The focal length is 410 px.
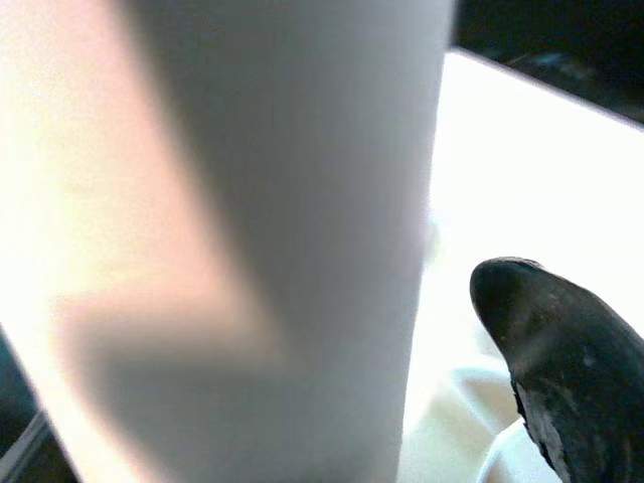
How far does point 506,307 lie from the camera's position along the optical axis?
0.080 metres

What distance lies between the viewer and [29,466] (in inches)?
2.53

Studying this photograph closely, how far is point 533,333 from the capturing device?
72mm

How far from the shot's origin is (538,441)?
0.235 feet

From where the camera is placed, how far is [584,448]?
6.3 cm
